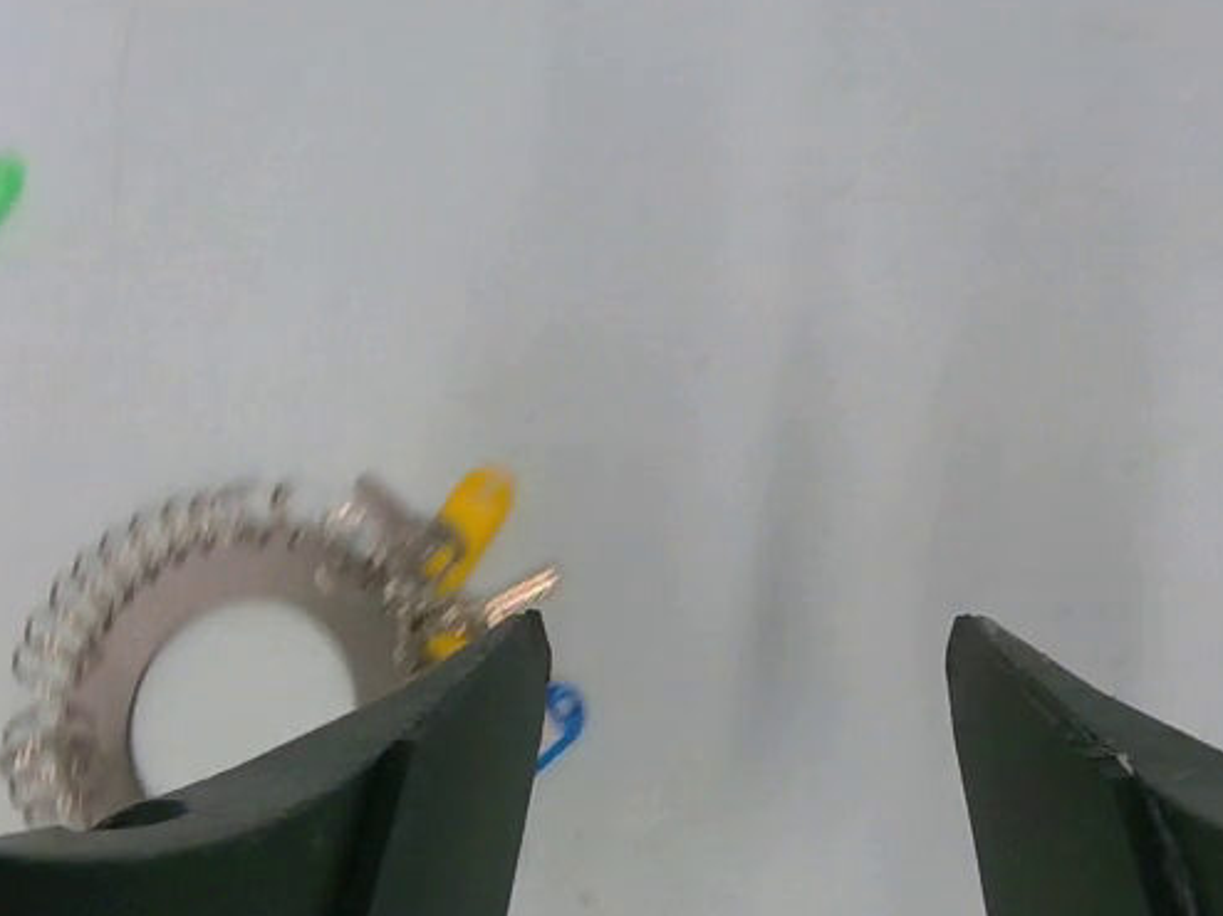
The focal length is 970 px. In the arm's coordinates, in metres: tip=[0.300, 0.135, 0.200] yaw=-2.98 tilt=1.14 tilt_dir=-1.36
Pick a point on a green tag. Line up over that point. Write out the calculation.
Green tag: at (3, 177)
Where the gripper would land: (816, 712)
Gap right in the picture ≈ -0.340 m
Gap up in the picture ≈ 0.228 m
Picture right, in the arm's axes = (cos(yaw), sin(yaw)) = (cos(-2.98), sin(-2.98)) = (-0.987, -0.161)
Picture up, in the arm's axes = (-sin(yaw), cos(yaw)) = (0.161, -0.987)
Move = gap right × picture right + gap up × picture up = -0.340 × (-0.987, -0.161) + 0.228 × (0.161, -0.987) = (0.372, -0.170) m
Goal = tip + move = (0.300, 0.135) + (0.372, -0.170) = (0.672, -0.035) m
Length of the move = √(0.372² + (-0.170)²) = 0.409 m
Lined up before moving (within 0.02 m)? 0.409 ≥ 0.02, so no
